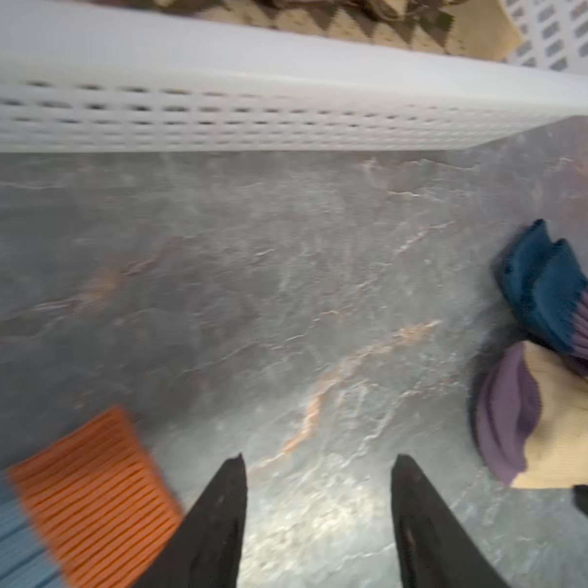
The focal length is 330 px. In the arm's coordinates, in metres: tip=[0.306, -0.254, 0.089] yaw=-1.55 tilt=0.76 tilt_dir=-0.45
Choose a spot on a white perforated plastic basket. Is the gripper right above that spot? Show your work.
White perforated plastic basket: at (283, 82)
Going straight down, the gripper lands at: (254, 429)
Offset right in the picture ≈ -0.021 m (as if seen from straight overhead; perspective puts the point's pixel right of the landing spot)
Offset up in the picture ≈ 0.086 m
Picture right, in the arm's axes = (cos(yaw), sin(yaw)) = (cos(-1.55), sin(-1.55)) = (0.021, -1.000)
Picture up, in the arm's axes = (-sin(yaw), cos(yaw)) = (1.000, 0.021)
Move = offset right · picture right + offset up · picture up = -0.021 · (0.021, -1.000) + 0.086 · (1.000, 0.021) = (0.086, 0.023) m
New position = tip + move = (0.306, -0.254) + (0.086, 0.023) = (0.392, -0.231) m
Distance to move = √(0.086² + 0.023²) = 0.089 m
Lined up (within 0.02 m)? 0.089 ≥ 0.02, so no
